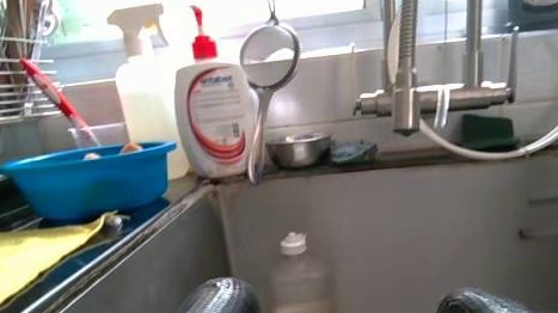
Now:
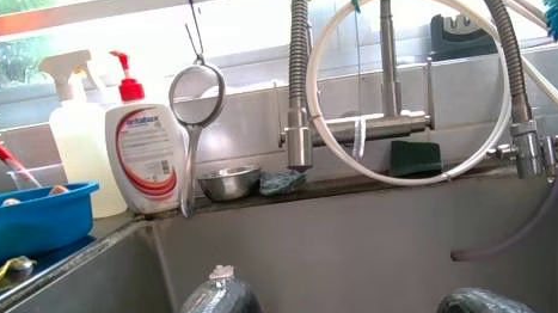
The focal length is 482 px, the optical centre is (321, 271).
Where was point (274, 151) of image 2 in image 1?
[345, 119]
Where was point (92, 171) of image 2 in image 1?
[159, 131]
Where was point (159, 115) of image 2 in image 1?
[233, 75]
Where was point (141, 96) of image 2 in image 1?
[214, 54]
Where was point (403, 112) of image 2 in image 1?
[484, 84]
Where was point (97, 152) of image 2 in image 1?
[164, 111]
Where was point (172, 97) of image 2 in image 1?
[244, 57]
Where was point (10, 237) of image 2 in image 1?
[97, 191]
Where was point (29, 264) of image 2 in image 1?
[119, 220]
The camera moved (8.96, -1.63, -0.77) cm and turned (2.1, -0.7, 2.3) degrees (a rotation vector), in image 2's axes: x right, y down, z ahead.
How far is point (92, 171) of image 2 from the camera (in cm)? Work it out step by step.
Same point in image 1: (159, 131)
Lens distortion: small
Corrected for the turn = (159, 131) rotated by (-2.1, 0.7, -2.3) degrees = (162, 157)
Shift in x = 162 − 92 = 70 px
Pixels from centre = 162 − 321 = -159 px
Depth = (focal length × move right − pixels from centre × move ahead) ÷ shift = (482 × 8.96 − (-159) × (-0.77)) ÷ 70 = (4318.72 − 122.43) ÷ 70 = 4196.29 ÷ 70 = 59.9 cm
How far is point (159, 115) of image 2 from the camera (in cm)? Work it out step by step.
Same point in image 1: (233, 75)
Lens distortion: small
Corrected for the turn = (233, 75) rotated by (-2.1, 0.7, -2.3) degrees = (233, 99)
Shift in x = 233 − 159 = 74 px
Pixels from centre = 233 − 321 = -88 px
Depth = (focal length × move right − pixels from centre × move ahead) ÷ shift = (482 × 8.96 − (-88) × (-0.77)) ÷ 74 = (4318.72 − 67.76) ÷ 74 = 4250.96 ÷ 74 = 57.4 cm
